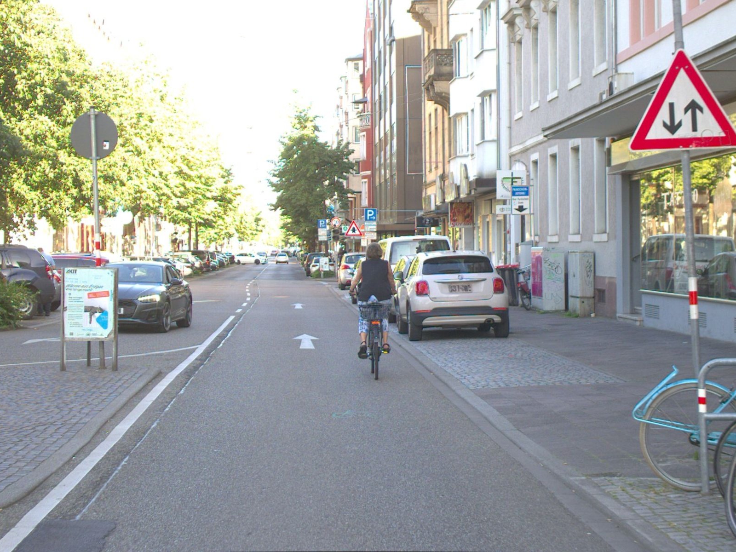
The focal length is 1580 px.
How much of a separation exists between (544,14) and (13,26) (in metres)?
14.0

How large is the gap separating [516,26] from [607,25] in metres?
13.1

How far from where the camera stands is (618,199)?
33443 mm

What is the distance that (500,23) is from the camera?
1958 inches

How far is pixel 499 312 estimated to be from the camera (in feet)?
90.0

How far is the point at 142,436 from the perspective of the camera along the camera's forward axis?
43.5 feet

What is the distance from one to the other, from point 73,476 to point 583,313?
24.6 meters

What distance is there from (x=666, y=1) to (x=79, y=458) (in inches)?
770

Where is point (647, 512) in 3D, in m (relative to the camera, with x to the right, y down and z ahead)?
(1.71, 1.44, 9.67)

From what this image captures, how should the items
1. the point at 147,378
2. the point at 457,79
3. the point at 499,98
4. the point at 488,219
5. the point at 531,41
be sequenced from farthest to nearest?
the point at 457,79
the point at 488,219
the point at 499,98
the point at 531,41
the point at 147,378

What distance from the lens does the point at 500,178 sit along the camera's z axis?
4791 centimetres

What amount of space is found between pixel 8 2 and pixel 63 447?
28749mm

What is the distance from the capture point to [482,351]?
2481cm

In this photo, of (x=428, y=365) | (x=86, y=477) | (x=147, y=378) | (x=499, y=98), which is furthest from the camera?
(x=499, y=98)

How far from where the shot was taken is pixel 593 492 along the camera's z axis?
10.6 m

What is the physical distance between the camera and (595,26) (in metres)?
35.3

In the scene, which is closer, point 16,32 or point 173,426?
point 173,426

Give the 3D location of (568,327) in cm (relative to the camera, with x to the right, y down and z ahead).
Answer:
(387, 98, 3043)

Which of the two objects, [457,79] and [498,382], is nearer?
[498,382]

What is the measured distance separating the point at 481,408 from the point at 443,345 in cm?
1037

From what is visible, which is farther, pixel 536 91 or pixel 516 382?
pixel 536 91

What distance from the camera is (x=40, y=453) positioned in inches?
478

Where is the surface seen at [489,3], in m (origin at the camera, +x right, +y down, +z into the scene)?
(4.15, -9.24, 53.91)
